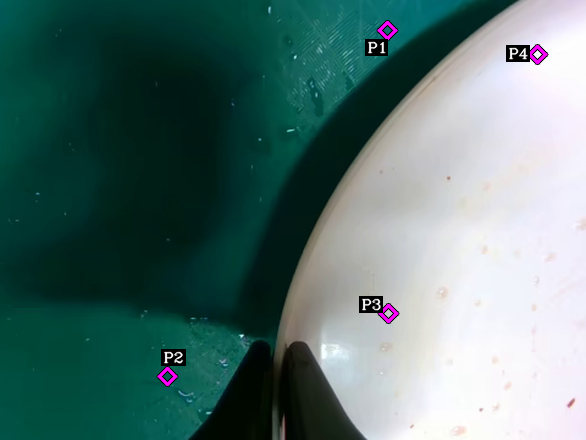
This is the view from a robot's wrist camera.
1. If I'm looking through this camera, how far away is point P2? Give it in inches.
4.1 inches
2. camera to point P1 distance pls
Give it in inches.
3.4 inches
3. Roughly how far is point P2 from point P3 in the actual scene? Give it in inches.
2.4 inches
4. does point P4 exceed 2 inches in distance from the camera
yep
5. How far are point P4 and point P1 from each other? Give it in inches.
1.4 inches
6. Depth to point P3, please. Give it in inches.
4.2 inches
